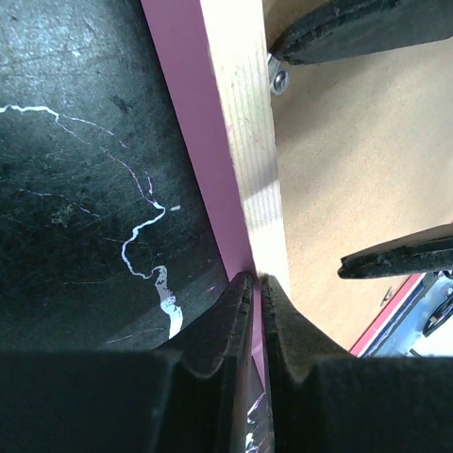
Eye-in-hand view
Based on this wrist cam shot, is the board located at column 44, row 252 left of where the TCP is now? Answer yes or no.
Yes
